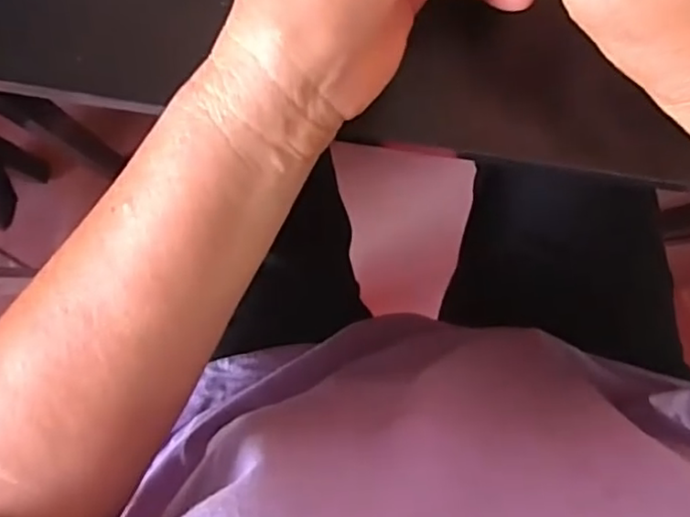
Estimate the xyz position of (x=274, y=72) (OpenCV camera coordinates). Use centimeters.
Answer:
(-2.3, -6.2, 21.3)

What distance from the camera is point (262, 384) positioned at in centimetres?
40.6

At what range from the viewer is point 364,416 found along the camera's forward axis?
30.1 centimetres

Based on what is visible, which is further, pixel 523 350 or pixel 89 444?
pixel 523 350

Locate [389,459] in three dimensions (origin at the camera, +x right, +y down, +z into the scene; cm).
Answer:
(1.8, 7.7, 26.0)

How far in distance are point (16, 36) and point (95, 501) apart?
341mm

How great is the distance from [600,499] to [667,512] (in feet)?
0.071

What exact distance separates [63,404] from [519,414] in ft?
0.643

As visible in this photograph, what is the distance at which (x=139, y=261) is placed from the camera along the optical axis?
0.239 metres

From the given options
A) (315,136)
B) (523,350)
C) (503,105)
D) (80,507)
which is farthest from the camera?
(503,105)

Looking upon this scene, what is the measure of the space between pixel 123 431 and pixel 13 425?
0.040m

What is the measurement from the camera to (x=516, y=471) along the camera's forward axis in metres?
0.257

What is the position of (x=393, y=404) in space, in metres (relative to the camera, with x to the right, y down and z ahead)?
(0.023, 0.068, 0.315)

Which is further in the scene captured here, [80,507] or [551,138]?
[551,138]

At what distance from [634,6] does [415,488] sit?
17.9cm

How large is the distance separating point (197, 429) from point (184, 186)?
0.207 m

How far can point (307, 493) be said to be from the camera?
22.9 centimetres

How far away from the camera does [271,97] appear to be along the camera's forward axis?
21.9 cm

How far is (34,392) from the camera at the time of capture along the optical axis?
0.249 metres

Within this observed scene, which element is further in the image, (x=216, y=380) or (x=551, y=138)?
(x=551, y=138)

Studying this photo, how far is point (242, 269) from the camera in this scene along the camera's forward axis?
268 millimetres

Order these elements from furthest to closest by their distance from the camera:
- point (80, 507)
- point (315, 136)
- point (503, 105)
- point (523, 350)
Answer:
point (503, 105) > point (523, 350) > point (80, 507) > point (315, 136)

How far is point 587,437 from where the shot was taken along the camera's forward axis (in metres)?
0.285
